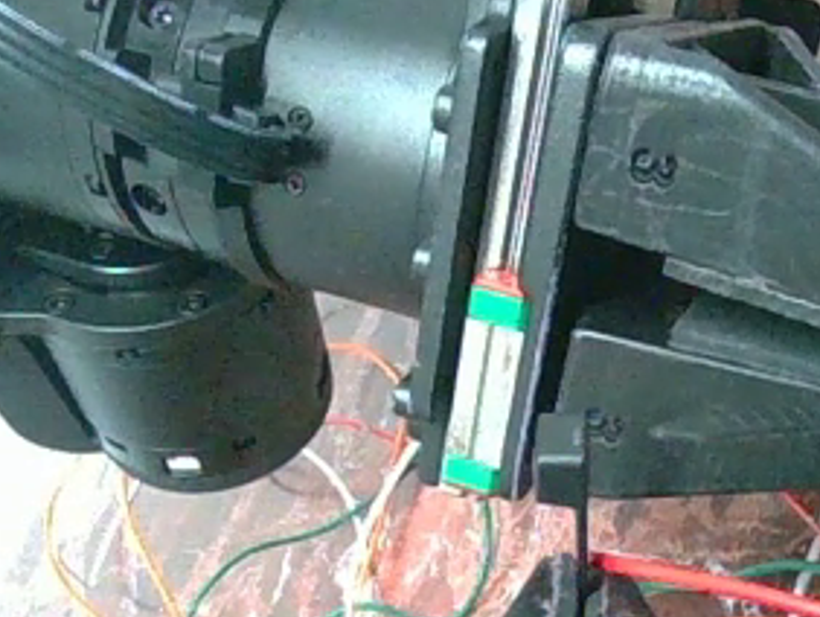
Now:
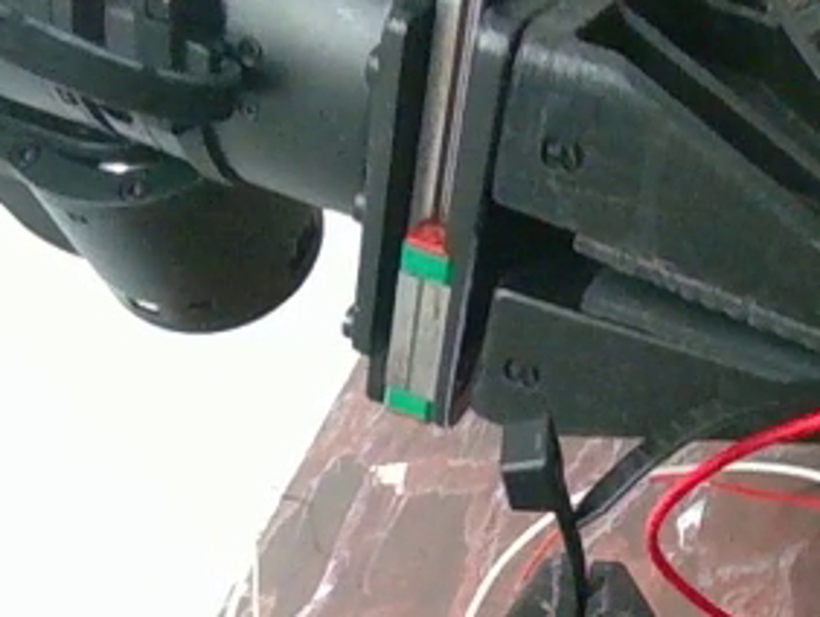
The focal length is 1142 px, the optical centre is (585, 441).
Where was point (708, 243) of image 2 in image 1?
moved
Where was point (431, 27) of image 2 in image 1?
moved
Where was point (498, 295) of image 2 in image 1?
moved
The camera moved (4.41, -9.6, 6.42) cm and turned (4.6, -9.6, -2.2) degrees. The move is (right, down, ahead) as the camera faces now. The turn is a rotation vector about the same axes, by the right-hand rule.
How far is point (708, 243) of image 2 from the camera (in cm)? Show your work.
In image 1: it moved, so can't triangulate
Estimated depth ≈ 13.5 cm
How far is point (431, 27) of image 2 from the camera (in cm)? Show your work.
In image 1: it moved, so can't triangulate
Estimated depth ≈ 13.7 cm
